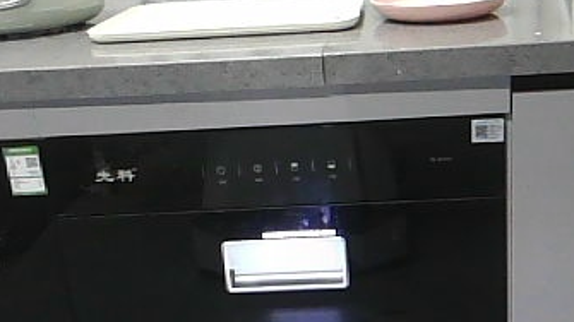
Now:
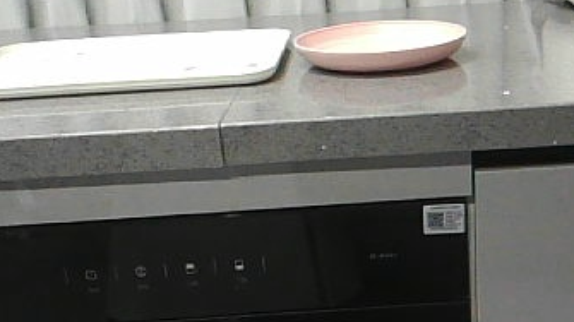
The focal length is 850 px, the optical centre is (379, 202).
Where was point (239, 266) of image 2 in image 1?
[331, 165]
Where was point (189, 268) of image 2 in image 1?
[293, 166]
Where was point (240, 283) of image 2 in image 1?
[331, 179]
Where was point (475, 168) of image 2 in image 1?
[512, 91]
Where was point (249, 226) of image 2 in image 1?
[340, 134]
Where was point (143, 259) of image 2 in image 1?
[260, 159]
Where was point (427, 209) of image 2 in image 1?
[474, 123]
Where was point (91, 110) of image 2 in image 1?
[221, 47]
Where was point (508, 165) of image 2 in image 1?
[538, 89]
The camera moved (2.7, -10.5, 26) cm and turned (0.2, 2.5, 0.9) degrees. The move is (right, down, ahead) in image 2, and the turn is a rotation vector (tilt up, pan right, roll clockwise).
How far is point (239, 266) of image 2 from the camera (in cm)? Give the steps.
Same point in image 1: (331, 165)
Lens distortion: small
Without the rotation = (331, 165) rotated by (-0.2, -2.5, -0.9) degrees = (293, 169)
Parallax in y = 169 - 266 = -97 px
Pixels from centre = 169 - 202 = -33 px
Depth = (focal length * move down - pixels from centre * move ahead) / parallax = (850 * (-10.5) - (-33) * 26) / (-97) = (-8925 - (-858)) / (-97) = -8067 / (-97) = 83.2 cm
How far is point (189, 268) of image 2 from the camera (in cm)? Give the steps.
Same point in image 1: (293, 166)
Lens distortion: small
Without the rotation = (293, 166) rotated by (-0.2, -2.5, -0.9) degrees = (255, 170)
Parallax in y = 170 - 268 = -98 px
Pixels from centre = 170 - 202 = -32 px
Depth = (focal length * move down - pixels from centre * move ahead) / parallax = (850 * (-10.5) - (-32) * 26) / (-98) = (-8925 - (-832)) / (-98) = -8093 / (-98) = 82.6 cm
